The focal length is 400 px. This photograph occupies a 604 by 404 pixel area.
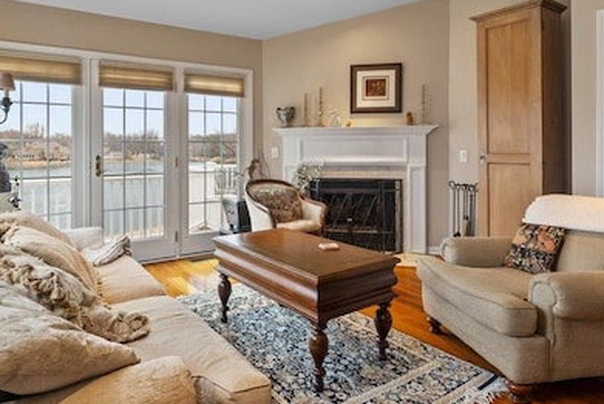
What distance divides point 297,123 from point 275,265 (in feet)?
9.26

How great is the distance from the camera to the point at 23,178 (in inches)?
129

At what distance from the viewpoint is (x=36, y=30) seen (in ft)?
10.3

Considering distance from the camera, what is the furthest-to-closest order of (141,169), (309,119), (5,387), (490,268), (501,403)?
(309,119) → (141,169) → (490,268) → (501,403) → (5,387)

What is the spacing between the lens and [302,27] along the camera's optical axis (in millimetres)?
4609

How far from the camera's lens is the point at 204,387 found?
4.34ft

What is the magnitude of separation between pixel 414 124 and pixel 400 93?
37 cm

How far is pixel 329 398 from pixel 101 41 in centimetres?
353

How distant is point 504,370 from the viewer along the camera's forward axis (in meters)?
2.18

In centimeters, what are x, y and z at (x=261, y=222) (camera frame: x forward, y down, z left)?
(389, 17, 41)

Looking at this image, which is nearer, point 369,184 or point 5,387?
point 5,387

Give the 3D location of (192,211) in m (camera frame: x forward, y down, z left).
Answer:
(4.48, 0.09, 1.27)

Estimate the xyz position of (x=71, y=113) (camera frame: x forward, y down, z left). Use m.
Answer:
(3.47, -0.84, 2.20)

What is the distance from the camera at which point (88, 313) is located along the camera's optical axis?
1.40 meters

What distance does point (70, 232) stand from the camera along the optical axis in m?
2.73

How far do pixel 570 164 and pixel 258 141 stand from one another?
3059mm

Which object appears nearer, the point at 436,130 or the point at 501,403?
the point at 501,403

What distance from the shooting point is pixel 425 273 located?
268cm

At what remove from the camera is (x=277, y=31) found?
4607 millimetres

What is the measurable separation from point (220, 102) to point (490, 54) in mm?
2767

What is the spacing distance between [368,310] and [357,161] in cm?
187

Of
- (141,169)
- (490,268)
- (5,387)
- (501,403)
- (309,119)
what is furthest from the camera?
(309,119)

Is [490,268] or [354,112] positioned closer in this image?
[490,268]
